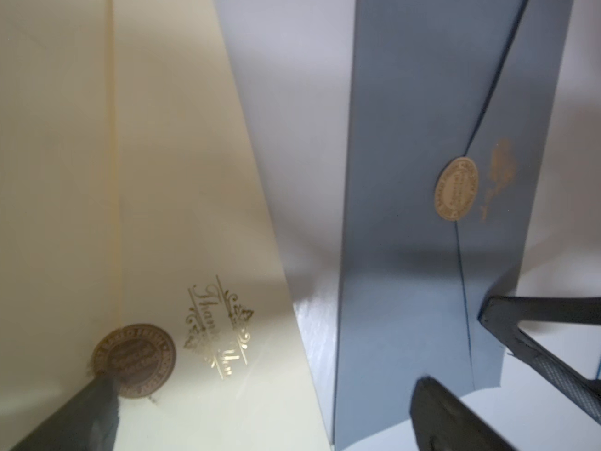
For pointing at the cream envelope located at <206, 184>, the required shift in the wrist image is up.
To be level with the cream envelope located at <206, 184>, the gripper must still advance 0.029 m.
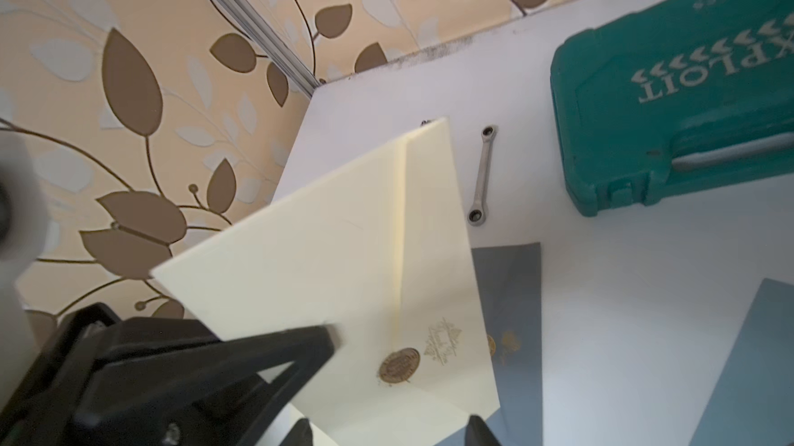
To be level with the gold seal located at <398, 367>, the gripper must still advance 0.072 m.
